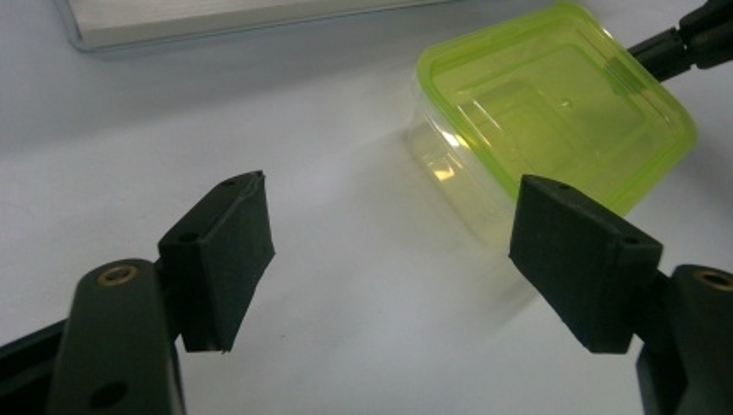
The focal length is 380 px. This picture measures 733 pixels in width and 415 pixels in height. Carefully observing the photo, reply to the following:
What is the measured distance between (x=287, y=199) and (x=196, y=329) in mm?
101

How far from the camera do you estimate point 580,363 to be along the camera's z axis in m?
0.180

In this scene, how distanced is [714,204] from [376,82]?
10.12 inches

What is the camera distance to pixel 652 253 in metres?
0.071

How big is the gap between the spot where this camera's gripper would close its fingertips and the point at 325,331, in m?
0.069

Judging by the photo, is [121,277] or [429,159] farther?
[429,159]

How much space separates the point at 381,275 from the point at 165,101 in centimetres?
13.1

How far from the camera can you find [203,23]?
191mm

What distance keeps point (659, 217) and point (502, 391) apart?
0.172 m

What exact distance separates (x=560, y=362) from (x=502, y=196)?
8.9cm

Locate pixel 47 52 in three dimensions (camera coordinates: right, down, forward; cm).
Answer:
(-14.6, -7.1, 17.1)

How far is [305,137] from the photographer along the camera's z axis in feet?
0.628

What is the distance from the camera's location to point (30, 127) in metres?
0.154

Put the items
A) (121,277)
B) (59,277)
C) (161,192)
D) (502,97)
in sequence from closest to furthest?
(121,277)
(59,277)
(161,192)
(502,97)

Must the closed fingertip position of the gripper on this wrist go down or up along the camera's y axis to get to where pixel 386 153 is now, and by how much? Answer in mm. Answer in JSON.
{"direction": "up", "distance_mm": 31}

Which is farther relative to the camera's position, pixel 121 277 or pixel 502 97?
pixel 502 97

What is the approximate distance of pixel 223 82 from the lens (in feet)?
0.628

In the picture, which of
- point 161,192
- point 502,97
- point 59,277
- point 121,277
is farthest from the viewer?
point 502,97

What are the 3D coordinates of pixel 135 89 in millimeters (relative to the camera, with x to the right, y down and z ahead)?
(-109, -56, 176)

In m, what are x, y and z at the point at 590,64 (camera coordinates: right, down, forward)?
(0.129, -0.083, 0.215)

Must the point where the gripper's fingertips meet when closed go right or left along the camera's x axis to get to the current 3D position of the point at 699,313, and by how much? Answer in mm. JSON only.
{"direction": "right", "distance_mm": 43}

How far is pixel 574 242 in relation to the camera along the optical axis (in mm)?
84

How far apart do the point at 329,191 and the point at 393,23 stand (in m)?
0.140

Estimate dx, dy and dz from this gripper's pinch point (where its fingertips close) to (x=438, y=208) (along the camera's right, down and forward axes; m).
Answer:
(0.027, -0.002, 0.084)

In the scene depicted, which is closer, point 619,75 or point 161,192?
point 161,192

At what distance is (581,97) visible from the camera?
0.205 m

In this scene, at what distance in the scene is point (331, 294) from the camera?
0.160 m
